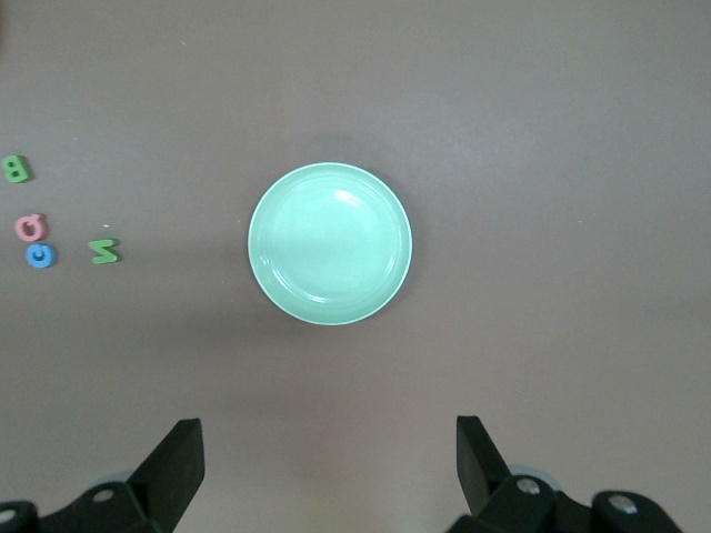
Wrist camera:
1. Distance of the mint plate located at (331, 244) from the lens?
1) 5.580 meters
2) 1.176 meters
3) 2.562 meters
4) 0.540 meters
4
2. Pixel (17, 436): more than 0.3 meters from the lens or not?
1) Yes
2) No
1
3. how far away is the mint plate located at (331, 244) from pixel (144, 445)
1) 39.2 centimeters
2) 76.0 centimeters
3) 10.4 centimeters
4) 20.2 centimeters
1
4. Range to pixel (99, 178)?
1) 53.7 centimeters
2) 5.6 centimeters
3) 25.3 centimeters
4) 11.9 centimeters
1
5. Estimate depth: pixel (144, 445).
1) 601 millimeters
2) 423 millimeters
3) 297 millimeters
1
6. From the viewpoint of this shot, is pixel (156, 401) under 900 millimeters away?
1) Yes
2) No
1
